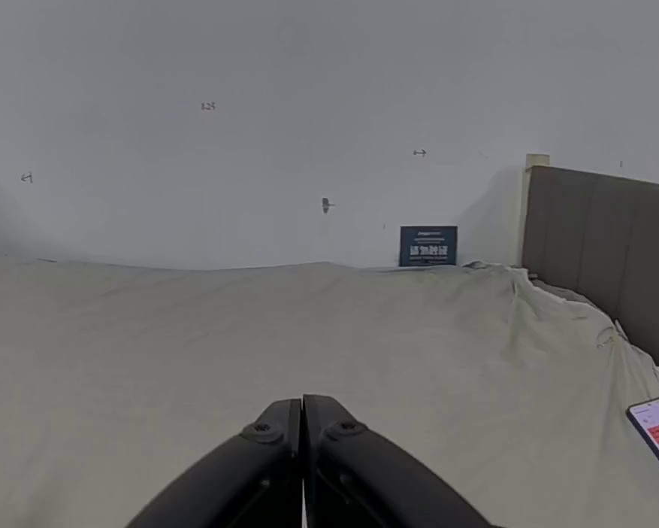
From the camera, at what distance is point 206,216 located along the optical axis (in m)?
1.217

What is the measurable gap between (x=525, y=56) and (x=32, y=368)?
1.456 meters

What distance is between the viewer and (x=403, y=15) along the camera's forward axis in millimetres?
1078

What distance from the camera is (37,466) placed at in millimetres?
393

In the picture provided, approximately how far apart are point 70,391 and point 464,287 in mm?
861

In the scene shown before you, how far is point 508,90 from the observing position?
3.765 ft

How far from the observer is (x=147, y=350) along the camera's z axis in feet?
2.272

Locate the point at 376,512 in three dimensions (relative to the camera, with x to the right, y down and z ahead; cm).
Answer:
(0.9, 4.5, 7.0)

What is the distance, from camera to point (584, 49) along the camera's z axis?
1.111 m

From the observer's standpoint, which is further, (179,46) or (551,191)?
(179,46)

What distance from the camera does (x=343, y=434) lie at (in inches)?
3.47

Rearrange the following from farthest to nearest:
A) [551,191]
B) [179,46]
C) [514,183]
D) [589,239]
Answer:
[514,183] > [179,46] > [551,191] > [589,239]

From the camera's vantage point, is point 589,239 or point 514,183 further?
point 514,183

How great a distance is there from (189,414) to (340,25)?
1056 millimetres

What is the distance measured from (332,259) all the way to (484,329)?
57.6 cm

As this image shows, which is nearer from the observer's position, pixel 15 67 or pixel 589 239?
pixel 589 239

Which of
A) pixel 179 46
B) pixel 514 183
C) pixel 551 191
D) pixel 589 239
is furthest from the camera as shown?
pixel 514 183

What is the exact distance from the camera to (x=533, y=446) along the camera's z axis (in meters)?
0.472

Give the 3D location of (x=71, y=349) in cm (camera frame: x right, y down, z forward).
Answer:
(-45.2, 16.2, 66.0)

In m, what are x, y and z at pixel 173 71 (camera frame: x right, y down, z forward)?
(-0.451, -0.551, 1.095)

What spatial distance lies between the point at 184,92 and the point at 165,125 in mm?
114

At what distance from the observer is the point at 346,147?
3.874 ft

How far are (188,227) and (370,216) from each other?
1.765 feet
